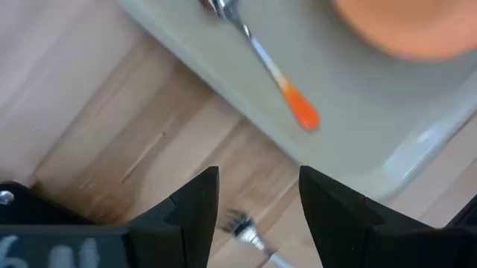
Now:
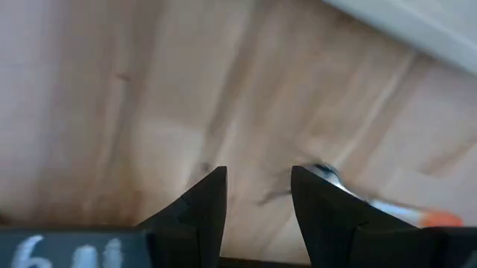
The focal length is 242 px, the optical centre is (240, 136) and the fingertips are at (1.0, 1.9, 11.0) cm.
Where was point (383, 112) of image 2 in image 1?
[286, 197]
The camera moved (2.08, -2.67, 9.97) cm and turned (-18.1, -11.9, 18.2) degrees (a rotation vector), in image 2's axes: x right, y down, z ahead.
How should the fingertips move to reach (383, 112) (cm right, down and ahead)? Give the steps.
Match in image 1: (286, 197)
Lens distortion: small
Without the rotation = (286, 197) rotated by (18.1, 11.9, -18.2) degrees = (345, 95)
Parallax in x = 345 - 383 = -38 px
Pixels from centre = 345 - 240 = 105 px
Depth = (focal length * move right - pixels from centre * move ahead) / parallax = (242 * 2.08 - 105 * 9.97) / (-38) = (503.36 - 1046.85) / (-38) = -543.49 / (-38) = 14.3 cm
Right of the camera = (x - centre x) * depth / focal length = (383 - 240) * 14.3 / 242 = 8.5 cm
Down from the camera = (y - centre y) * depth / focal length = (112 - 136) * 14.3 / 242 = -1.4 cm
Offset = (right, down, depth) - fingertips = (8.5, -1.4, 14.3) - (1.0, 1.9, 11.0) = (7.5, -3.3, 3.3) cm
Would the fingertips close on that exact spot? no
